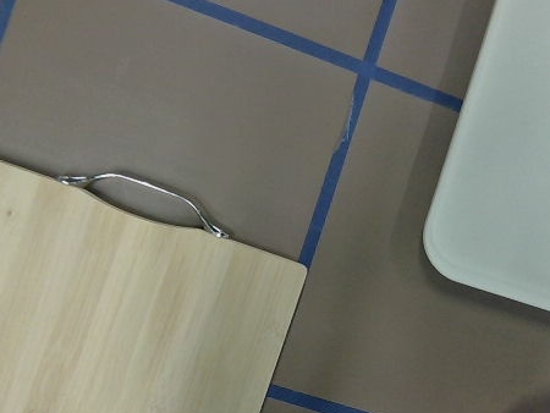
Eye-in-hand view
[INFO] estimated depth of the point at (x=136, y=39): 15.5 inches
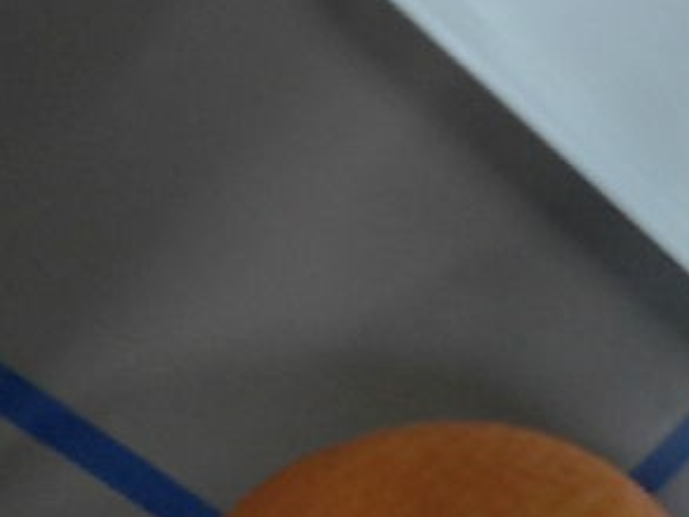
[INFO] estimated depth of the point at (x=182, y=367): 9.5 inches
